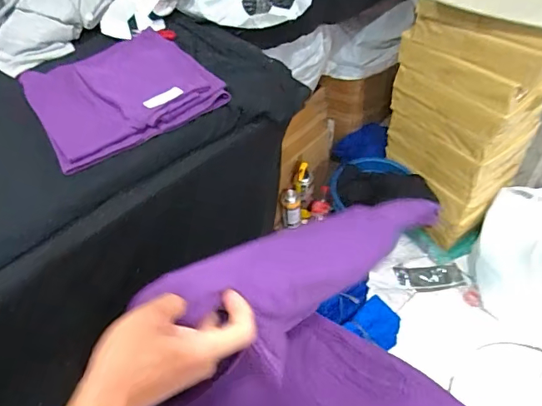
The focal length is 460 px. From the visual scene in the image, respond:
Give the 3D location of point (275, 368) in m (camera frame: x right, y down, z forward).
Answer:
(0.005, 0.175, 0.492)

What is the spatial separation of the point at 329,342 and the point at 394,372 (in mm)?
126

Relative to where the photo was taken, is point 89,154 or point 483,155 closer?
point 89,154

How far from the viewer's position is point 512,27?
979mm

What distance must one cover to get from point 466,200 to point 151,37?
3.184 feet

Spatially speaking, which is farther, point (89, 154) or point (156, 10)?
point (156, 10)

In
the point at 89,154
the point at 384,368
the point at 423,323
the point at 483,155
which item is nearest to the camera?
the point at 89,154

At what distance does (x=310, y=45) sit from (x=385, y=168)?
1.618 feet

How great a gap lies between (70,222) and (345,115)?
106.6 cm

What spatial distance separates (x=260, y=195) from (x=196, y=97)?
192 mm

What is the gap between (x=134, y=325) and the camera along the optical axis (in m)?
0.357

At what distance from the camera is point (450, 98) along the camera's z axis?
1.179 meters

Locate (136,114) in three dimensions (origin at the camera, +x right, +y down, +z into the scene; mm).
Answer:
(-216, -143, 746)

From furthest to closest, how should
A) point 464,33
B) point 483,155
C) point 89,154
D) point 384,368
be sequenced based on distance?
point 483,155
point 464,33
point 384,368
point 89,154

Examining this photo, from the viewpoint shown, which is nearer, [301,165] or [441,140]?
[441,140]

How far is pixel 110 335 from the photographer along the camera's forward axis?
35.4 cm

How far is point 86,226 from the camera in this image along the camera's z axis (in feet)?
2.349

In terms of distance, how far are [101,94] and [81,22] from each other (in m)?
0.212

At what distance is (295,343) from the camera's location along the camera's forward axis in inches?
34.41

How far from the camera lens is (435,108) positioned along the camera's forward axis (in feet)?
4.068

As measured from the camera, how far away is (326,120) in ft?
4.935

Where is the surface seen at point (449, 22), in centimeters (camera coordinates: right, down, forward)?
(40.7, -41.4, 105.7)

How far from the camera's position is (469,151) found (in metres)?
1.233
